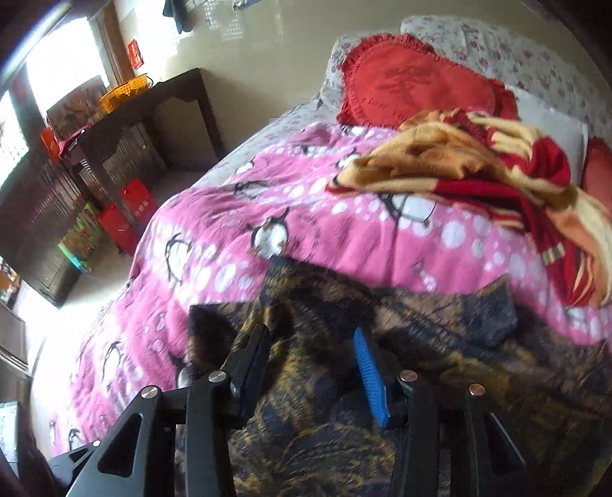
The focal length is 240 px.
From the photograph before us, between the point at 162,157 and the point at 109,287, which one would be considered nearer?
the point at 109,287

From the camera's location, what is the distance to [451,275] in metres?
0.137

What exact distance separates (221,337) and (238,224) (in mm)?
106

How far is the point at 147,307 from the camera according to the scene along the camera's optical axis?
8.11 inches

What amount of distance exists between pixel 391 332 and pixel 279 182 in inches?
9.35

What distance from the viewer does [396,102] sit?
0.375 meters

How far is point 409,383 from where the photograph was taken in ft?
0.227

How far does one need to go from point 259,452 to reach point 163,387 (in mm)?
100

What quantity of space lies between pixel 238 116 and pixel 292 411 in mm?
1517

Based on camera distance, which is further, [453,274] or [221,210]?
[221,210]

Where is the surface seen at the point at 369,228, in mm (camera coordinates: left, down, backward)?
(-45, -32, -169)

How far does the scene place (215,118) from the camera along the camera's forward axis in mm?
1218

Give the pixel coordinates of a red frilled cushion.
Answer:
[413,80]

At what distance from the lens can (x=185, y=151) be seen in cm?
153.9

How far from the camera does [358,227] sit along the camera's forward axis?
172mm

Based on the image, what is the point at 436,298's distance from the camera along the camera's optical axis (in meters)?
0.117

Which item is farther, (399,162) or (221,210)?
(221,210)

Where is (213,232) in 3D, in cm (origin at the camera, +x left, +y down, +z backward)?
(8.8, -3.7, -20.6)

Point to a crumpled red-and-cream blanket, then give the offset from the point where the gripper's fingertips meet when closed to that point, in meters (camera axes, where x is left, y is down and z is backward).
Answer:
(478,164), offset (-0.127, -0.117, -0.001)
